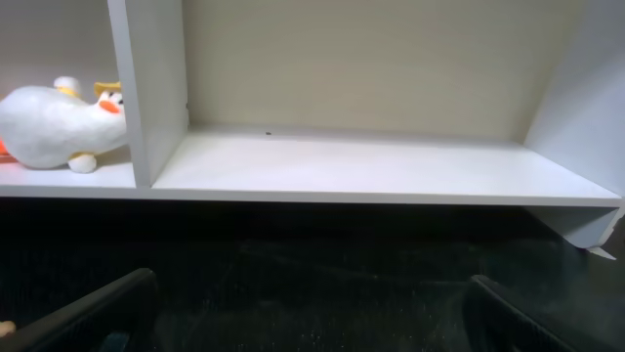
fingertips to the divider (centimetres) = 15 left; 1 up; 21 forward
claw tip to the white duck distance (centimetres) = 31
